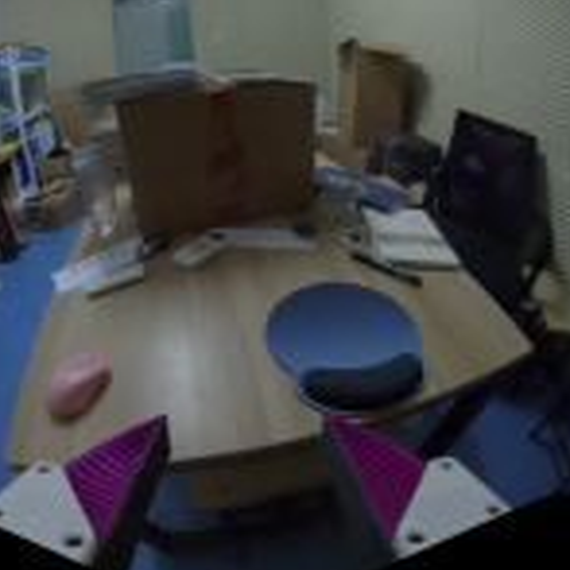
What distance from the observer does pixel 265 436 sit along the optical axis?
1.155 ft

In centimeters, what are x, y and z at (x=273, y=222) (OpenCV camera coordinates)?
(-2.4, -14.2, 76.8)

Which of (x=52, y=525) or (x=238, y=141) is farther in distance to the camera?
(x=238, y=141)

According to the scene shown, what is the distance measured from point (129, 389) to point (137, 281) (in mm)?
250

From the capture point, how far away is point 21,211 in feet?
7.570

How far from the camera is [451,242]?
1.307 m

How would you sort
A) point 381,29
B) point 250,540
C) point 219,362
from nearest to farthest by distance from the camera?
point 219,362 → point 250,540 → point 381,29

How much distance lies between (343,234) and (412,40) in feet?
7.330

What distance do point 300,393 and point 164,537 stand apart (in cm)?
75.3

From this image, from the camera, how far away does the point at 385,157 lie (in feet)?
6.478

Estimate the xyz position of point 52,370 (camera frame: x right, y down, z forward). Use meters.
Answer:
(-0.338, 0.127, 0.403)

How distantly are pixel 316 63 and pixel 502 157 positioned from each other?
9.884 ft

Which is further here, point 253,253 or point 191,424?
point 253,253

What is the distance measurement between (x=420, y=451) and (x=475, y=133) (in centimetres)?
136.1

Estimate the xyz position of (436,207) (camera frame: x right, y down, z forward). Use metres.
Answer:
(0.733, -0.366, 1.481)

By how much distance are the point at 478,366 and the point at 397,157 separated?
1.780 meters

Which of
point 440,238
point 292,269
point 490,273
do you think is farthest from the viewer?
point 490,273

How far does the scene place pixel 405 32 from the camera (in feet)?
6.296

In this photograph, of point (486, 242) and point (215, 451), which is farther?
point (486, 242)

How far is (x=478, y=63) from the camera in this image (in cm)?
138.7

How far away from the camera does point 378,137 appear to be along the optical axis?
79.17 inches

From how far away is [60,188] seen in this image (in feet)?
8.139

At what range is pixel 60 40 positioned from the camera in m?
2.400
